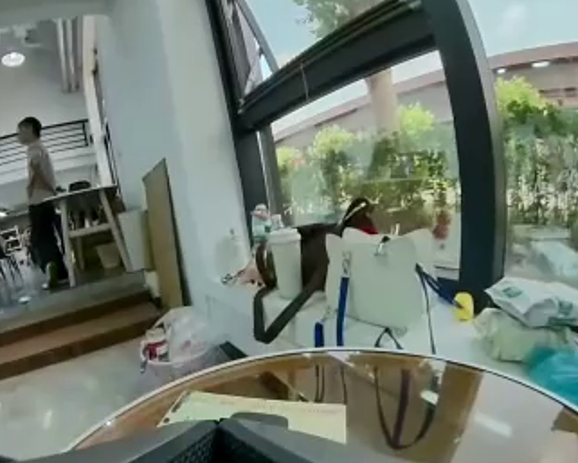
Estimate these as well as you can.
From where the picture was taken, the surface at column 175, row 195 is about 1281 mm away.
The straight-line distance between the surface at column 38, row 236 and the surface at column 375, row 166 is 2512 mm.
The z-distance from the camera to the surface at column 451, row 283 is 622 mm.
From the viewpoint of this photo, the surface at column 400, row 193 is 846 mm away.
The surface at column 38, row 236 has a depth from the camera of 1706 mm.
